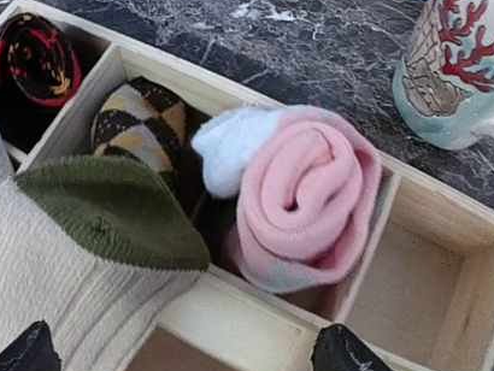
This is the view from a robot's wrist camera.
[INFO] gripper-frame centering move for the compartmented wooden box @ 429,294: right by 13.0 cm, down by 7.0 cm
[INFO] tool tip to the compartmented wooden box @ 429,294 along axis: 7.1 cm
